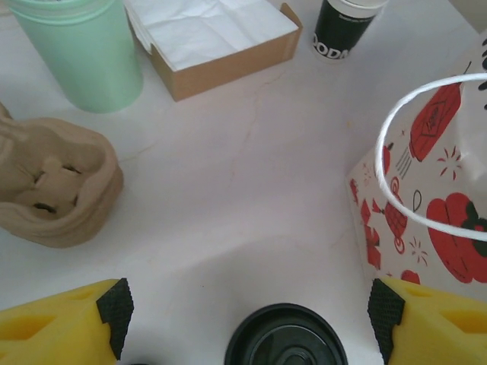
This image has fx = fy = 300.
Which answer, right or left, is the mistaken side of the gripper where the brown cardboard carrier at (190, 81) sits in the camera view? -> Right
To get the black lid sharp after focusing on the brown cardboard carrier, would the focus have to move closer in? -> Yes
Is the gripper's right side, from the camera's view, the side facing the brown cardboard carrier? -> No
Cutting away the image from the top down, is the black lid gone before the brown cardboard carrier? -> No
